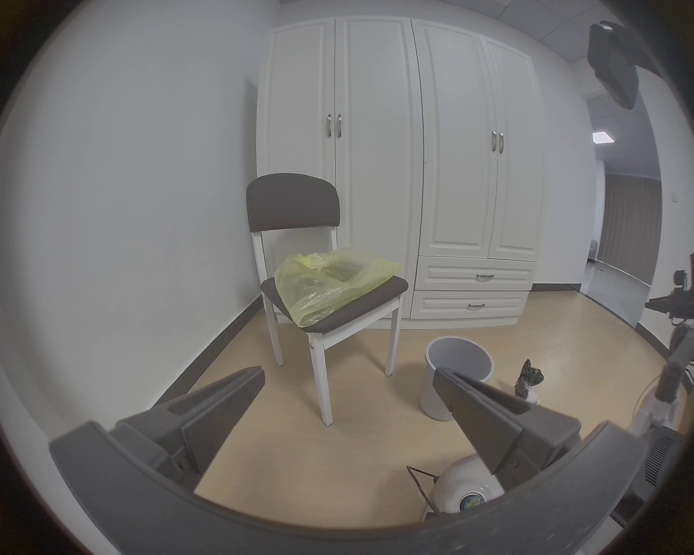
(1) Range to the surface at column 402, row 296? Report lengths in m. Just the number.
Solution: 0.617
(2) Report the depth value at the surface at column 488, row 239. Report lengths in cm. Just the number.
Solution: 81.3
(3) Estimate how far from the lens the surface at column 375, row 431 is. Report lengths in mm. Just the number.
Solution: 510
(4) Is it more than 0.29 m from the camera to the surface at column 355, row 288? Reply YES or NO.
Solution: YES
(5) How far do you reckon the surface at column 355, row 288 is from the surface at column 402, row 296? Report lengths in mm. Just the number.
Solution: 244
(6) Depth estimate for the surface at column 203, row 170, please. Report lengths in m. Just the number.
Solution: 0.677
